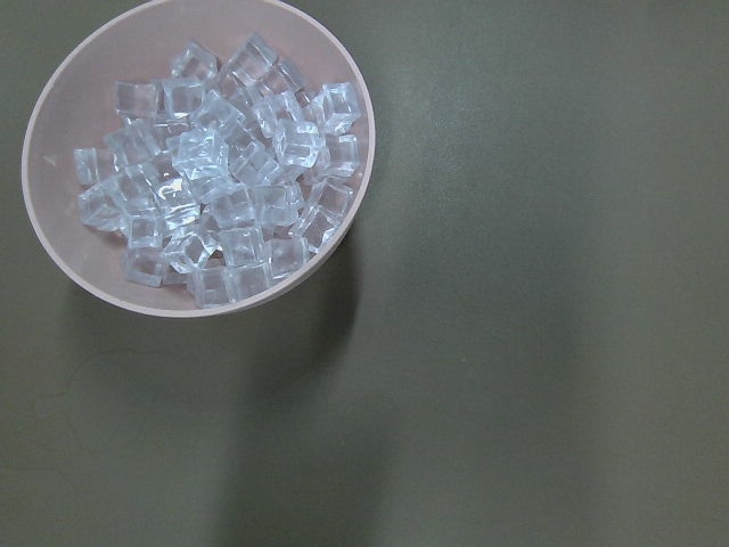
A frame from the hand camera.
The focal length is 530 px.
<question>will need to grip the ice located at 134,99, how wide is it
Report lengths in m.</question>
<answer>about 0.027 m</answer>
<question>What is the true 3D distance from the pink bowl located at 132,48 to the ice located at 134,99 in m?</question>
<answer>about 0.031 m</answer>
